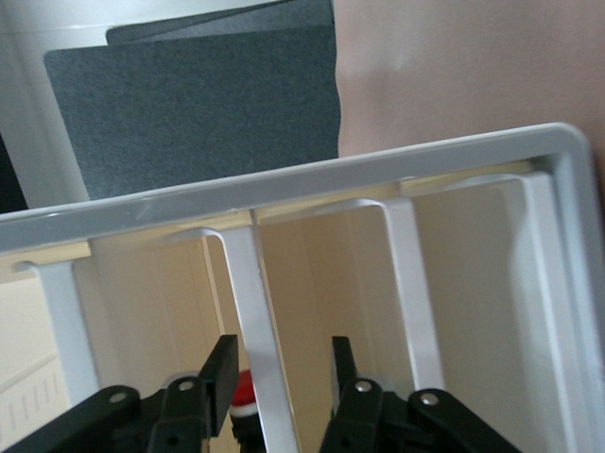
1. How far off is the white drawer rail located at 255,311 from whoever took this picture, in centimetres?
~14.4 centimetres
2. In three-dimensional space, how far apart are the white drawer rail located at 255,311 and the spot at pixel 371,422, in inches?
~2.5 inches
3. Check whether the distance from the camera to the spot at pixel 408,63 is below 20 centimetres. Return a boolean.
false
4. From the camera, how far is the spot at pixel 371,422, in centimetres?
~9.4 centimetres
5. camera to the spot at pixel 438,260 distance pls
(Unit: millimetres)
~237 millimetres
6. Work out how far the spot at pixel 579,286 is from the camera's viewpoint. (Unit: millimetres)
~161 millimetres
